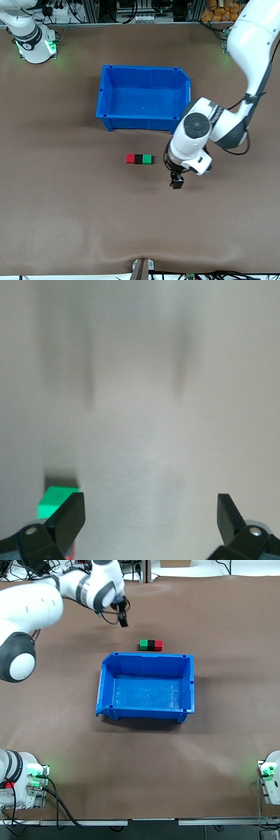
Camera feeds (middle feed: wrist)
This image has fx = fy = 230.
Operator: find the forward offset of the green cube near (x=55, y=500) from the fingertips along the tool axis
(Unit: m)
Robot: Close to 0.075 metres.
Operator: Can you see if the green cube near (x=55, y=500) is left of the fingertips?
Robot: yes
